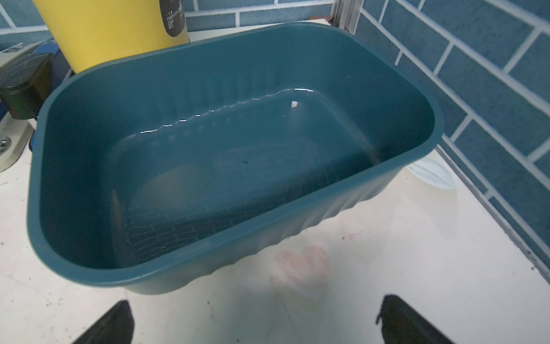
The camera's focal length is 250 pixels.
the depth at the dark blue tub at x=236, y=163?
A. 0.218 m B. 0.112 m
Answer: A
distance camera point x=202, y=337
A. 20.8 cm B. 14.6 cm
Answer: B
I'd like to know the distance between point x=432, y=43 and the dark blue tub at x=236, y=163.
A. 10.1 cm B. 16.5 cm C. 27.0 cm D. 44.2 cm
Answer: C
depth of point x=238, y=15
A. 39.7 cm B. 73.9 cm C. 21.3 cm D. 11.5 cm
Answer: A
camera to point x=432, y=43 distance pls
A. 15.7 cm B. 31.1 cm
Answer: B
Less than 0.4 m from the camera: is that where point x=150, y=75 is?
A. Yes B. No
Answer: A
